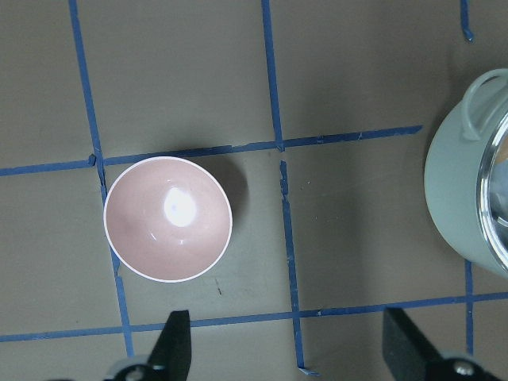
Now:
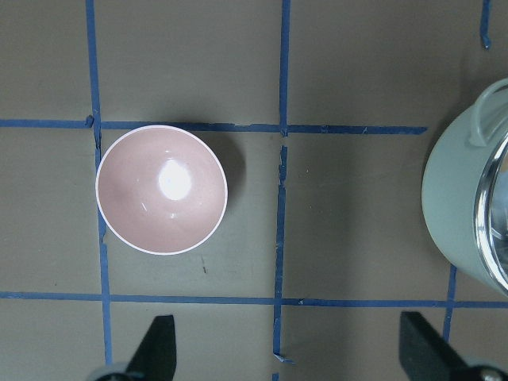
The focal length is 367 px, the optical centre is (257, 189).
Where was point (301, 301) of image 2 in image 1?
[319, 312]
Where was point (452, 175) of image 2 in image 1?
[451, 171]
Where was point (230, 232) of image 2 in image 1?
[240, 251]
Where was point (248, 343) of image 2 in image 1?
[271, 359]
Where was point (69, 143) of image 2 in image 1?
[75, 183]
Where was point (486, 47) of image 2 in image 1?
[469, 40]
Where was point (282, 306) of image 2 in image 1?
[300, 319]
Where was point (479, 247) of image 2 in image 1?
[486, 236]
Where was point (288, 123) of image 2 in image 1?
[284, 138]
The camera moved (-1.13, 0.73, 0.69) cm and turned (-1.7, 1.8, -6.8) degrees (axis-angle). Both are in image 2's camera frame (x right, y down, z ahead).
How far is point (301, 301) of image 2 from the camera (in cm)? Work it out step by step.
In image 1: (319, 312)
Lens distortion: small
With the camera's turn undone = (319, 312) rotated by (1.7, -1.8, 6.8) degrees = (293, 305)
Parallax in x = 293 − 301 = -8 px, too small to triangulate
Depth by eye ≈ 50.9 cm
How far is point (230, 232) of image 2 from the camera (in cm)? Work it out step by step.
In image 1: (240, 251)
Lens distortion: small
With the camera's turn undone = (240, 251) rotated by (1.7, -1.8, 6.8) degrees = (222, 237)
Parallax in x = 222 − 230 = -8 px, too small to triangulate
Depth by eye ≈ 49.3 cm
